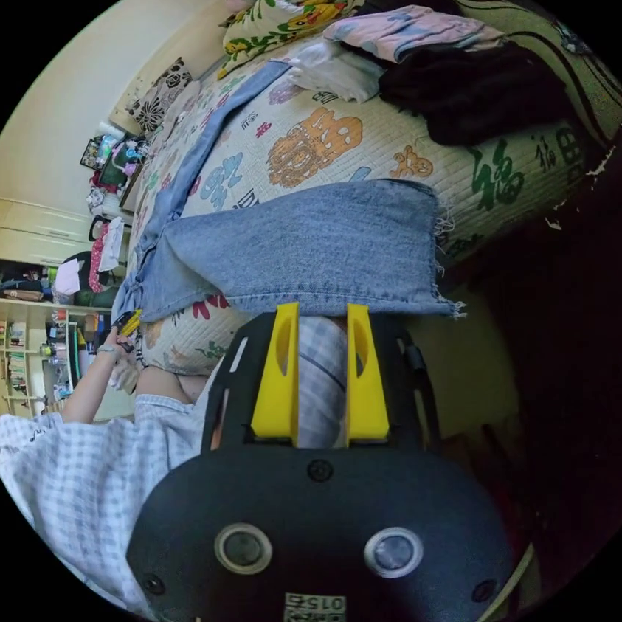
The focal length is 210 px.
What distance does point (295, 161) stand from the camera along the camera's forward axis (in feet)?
0.99

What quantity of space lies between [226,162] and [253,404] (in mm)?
553

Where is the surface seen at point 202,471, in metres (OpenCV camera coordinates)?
(-0.031, 0.045, 0.044)

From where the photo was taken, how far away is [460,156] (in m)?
0.18

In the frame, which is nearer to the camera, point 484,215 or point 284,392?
point 284,392

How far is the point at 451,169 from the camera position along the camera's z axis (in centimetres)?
19.3

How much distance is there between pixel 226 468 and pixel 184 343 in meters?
0.49

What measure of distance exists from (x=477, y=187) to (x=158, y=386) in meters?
0.78

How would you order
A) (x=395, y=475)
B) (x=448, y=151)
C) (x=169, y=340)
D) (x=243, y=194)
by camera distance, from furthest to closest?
(x=169, y=340)
(x=243, y=194)
(x=448, y=151)
(x=395, y=475)

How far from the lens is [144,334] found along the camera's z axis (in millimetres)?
594

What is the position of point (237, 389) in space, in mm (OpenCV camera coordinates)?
(-28, 30, 73)

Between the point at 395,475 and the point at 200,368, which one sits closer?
the point at 395,475

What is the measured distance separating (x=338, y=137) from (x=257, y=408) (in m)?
0.38

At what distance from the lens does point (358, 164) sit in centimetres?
24.7

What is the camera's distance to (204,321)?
1.300ft

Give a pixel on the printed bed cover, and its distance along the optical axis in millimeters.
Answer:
(315, 140), 285 millimeters

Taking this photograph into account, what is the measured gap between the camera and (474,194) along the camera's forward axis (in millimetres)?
196

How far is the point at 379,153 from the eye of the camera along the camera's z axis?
233mm
